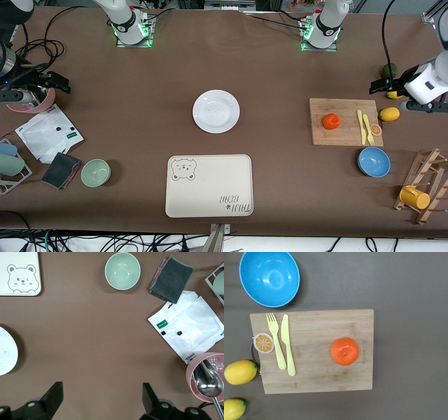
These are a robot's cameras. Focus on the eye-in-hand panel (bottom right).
Check whether the width of the orange seen at <344, 351> is under 2 inches.
Answer:
no
